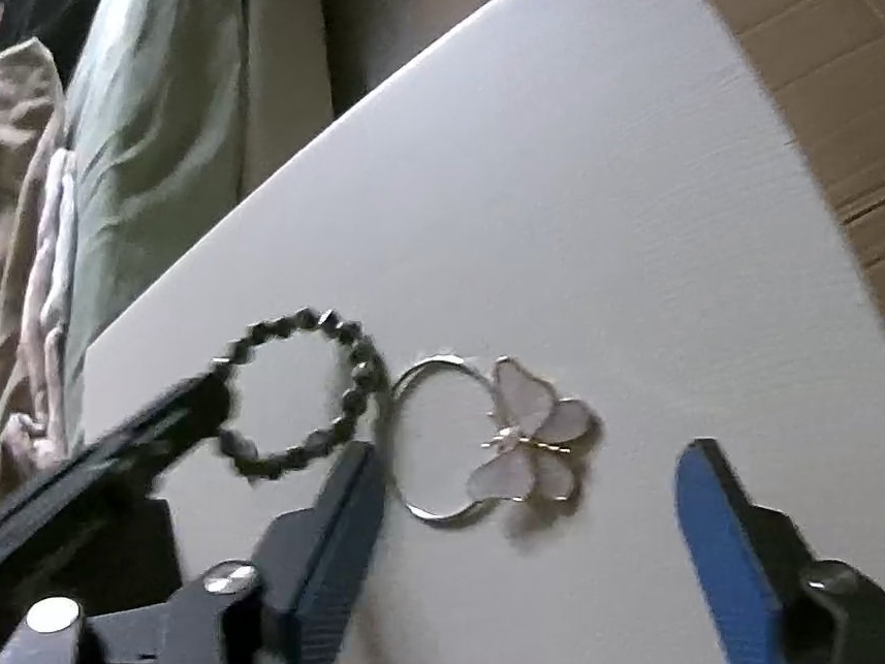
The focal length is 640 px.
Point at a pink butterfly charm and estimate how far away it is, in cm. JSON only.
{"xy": [542, 429], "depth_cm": 16.7}
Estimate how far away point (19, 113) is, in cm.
52.6
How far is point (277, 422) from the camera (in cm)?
23.5
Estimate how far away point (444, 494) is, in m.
0.184
